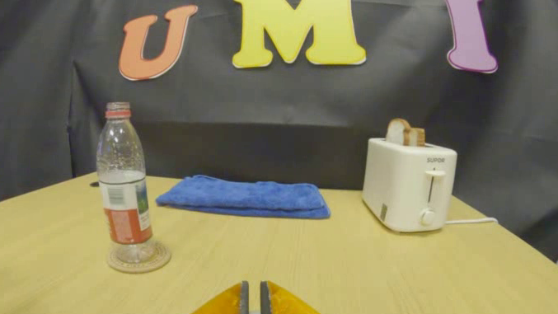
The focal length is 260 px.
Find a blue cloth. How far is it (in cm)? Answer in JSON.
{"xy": [260, 199], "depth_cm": 53.2}
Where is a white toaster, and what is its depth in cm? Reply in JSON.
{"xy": [410, 171], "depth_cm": 38.2}
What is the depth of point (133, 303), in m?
0.219
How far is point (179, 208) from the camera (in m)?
0.529
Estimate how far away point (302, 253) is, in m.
0.356
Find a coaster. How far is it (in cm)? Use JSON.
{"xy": [161, 255], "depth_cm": 32.5}
